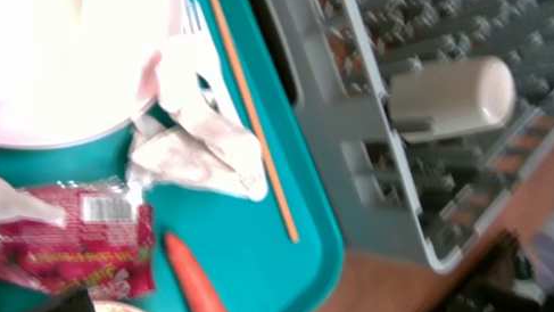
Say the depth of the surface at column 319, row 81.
28.4 cm
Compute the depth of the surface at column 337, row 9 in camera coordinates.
25.5 cm
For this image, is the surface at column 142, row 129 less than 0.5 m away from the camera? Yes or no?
yes
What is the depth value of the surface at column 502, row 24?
49.1 cm
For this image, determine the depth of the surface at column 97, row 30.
23.6 cm
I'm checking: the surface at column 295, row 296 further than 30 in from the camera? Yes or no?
no
